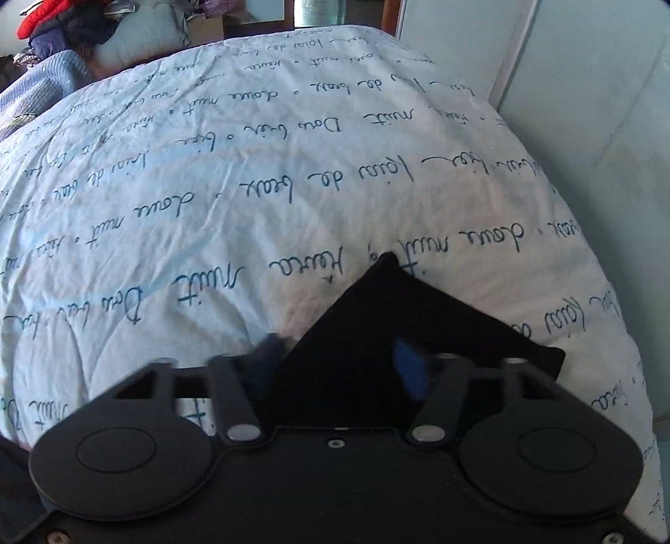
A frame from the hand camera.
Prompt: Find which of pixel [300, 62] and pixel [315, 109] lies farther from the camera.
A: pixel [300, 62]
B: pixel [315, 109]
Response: A

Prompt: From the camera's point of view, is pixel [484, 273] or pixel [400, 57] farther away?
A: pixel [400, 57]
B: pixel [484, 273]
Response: A

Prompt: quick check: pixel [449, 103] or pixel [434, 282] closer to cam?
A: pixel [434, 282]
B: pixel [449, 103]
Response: A

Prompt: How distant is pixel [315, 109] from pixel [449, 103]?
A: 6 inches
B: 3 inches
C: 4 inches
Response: A

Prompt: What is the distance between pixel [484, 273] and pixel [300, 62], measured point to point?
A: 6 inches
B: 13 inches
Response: B

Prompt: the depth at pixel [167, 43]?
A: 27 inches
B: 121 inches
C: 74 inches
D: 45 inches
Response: D

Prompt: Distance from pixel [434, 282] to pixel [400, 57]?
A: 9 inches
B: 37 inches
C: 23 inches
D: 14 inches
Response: D

